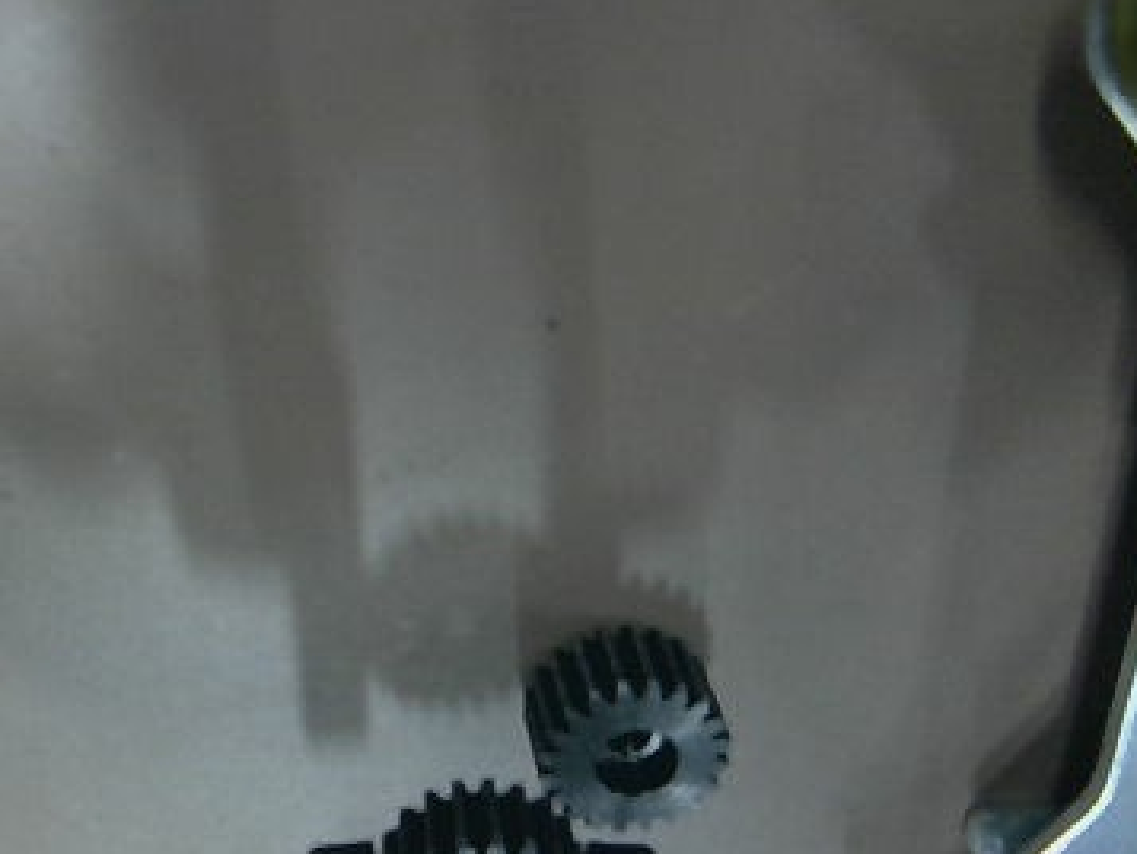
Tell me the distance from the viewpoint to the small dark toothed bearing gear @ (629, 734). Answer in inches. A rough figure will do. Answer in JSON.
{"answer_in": 6}
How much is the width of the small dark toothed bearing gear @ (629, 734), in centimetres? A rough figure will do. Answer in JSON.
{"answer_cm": 2}
